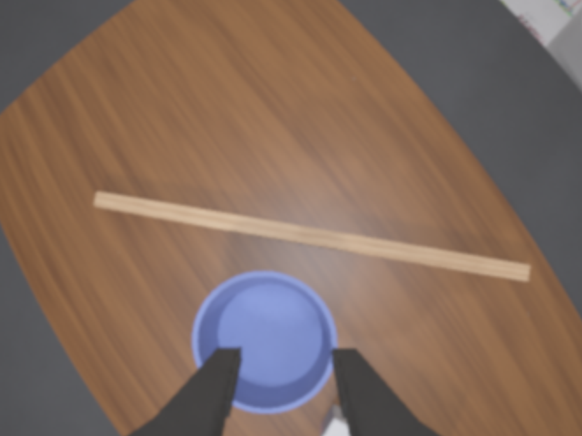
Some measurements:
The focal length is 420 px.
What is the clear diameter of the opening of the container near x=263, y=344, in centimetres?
around 6.3 centimetres
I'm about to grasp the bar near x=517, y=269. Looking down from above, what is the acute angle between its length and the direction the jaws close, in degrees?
around 10 degrees
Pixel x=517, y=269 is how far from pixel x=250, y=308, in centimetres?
around 14.4 centimetres
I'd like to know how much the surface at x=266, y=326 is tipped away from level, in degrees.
around 0 degrees
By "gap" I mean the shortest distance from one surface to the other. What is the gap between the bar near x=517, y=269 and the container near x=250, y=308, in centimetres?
around 1.9 centimetres
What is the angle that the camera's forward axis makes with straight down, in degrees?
around 8 degrees
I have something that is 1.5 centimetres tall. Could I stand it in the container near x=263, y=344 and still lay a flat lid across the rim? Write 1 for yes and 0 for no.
1
